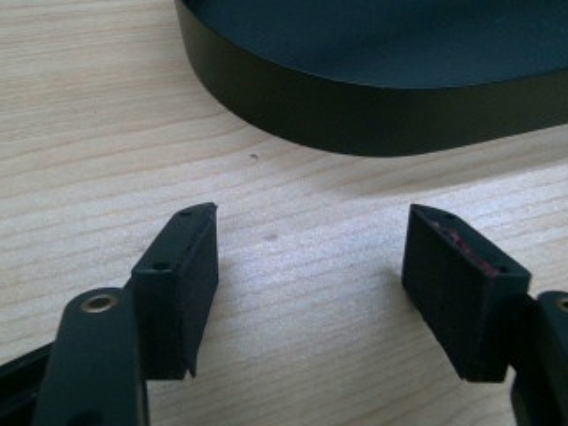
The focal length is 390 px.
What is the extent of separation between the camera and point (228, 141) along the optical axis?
131mm

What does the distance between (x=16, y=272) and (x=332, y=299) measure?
0.289 ft

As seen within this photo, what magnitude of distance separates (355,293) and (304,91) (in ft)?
0.193

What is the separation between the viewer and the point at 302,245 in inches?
4.42

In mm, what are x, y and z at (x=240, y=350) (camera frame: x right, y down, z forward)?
(-11, 35, 97)

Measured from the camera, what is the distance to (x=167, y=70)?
5.85 inches

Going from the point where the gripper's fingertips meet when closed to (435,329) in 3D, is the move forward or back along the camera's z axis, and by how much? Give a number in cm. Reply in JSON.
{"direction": "back", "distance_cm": 3.2}

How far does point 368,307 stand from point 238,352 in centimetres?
3.6

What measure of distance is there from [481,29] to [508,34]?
1.1 centimetres

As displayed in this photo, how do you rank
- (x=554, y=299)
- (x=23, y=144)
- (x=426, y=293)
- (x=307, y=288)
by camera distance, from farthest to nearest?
(x=23, y=144), (x=307, y=288), (x=426, y=293), (x=554, y=299)

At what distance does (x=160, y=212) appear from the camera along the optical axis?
0.382 ft

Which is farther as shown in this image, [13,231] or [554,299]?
[13,231]

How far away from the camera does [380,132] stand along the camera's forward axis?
119mm

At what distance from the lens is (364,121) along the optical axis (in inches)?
4.52

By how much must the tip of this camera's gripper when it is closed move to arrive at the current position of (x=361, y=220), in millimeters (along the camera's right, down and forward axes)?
(16, -4, 4)

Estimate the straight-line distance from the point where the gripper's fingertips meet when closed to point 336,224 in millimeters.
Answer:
9

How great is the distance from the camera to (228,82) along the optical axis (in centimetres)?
12.7

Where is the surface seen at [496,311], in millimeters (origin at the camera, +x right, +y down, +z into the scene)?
(36, 17, 66)

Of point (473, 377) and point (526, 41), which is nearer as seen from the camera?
point (473, 377)

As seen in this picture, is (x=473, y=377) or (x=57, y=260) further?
(x=57, y=260)

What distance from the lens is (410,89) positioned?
0.104m

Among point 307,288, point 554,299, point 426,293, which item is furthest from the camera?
point 307,288

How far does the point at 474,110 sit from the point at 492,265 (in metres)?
0.066

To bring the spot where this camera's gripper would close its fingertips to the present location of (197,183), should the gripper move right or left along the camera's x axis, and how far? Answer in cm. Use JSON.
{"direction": "left", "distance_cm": 3.5}

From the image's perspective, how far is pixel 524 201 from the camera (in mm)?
123

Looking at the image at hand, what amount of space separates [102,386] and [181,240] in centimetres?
3.2

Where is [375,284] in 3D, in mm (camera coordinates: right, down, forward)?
(25, 20, 107)
